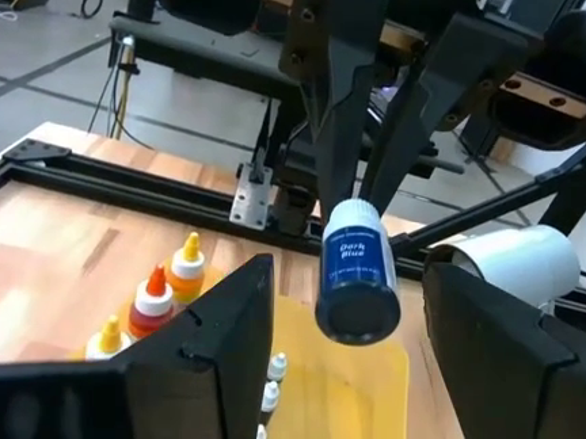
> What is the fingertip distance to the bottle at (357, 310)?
0.7 inches
